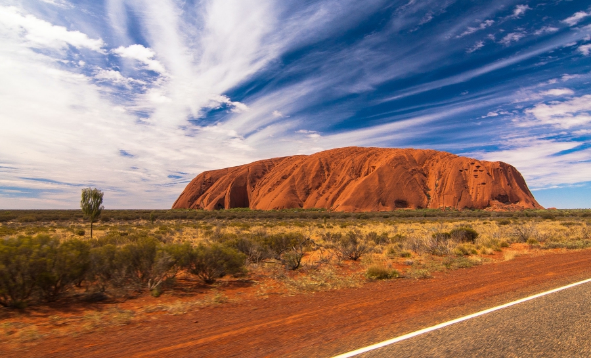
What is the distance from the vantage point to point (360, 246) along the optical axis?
12.8 m

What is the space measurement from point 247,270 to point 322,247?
5.60m

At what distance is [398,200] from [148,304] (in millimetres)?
73826

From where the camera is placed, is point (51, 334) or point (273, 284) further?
point (273, 284)

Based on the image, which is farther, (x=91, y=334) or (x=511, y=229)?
(x=511, y=229)

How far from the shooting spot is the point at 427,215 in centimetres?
5503

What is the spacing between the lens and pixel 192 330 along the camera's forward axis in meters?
4.93

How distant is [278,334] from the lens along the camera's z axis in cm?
470

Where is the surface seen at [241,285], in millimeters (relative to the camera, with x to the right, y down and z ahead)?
(-1428, 2839, 8312)

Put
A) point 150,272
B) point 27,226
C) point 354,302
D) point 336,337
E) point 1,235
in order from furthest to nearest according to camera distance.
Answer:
point 27,226
point 1,235
point 150,272
point 354,302
point 336,337

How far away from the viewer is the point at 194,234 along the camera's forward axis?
22031mm

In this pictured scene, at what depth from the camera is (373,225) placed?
31.9m

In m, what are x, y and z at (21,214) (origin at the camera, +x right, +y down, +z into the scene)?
(-51.51, 6.66, 58.53)

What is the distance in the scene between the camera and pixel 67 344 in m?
4.37

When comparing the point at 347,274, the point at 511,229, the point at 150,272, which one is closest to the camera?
the point at 150,272

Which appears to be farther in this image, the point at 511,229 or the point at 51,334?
the point at 511,229

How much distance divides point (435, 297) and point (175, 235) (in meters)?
18.7

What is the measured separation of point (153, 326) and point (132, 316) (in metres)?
0.76

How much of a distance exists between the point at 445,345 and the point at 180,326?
4.03m

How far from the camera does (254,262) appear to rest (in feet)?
35.0

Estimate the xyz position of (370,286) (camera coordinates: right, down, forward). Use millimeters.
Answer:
(1940, 2779, 8039)

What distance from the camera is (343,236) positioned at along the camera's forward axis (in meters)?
15.6

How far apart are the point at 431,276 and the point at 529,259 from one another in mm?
5450
